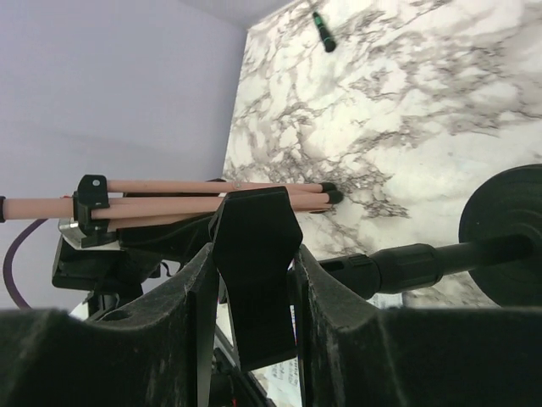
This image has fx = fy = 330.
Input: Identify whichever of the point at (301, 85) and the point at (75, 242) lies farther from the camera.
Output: The point at (301, 85).
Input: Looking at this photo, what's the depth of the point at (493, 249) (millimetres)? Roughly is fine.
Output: 202 millimeters.
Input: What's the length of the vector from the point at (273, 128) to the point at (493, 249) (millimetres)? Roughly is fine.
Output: 509 millimeters.
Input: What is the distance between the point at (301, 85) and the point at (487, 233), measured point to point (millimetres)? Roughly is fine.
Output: 436 millimeters.
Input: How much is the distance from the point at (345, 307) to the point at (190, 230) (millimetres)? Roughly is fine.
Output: 329 millimeters.
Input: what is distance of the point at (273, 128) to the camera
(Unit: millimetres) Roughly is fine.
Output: 658 millimeters.
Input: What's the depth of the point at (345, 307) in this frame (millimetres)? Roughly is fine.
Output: 76 millimeters.
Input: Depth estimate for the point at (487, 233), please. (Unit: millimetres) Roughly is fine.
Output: 236 millimeters.
